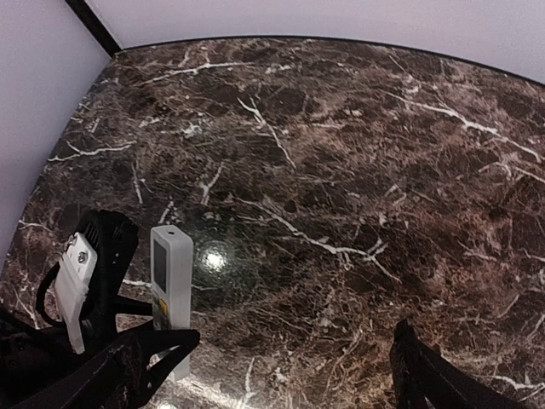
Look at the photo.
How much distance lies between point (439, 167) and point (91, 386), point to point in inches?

15.9 inches

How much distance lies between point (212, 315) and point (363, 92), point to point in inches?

15.1 inches

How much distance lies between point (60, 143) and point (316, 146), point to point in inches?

23.1 inches

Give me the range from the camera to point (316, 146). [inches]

15.4 inches

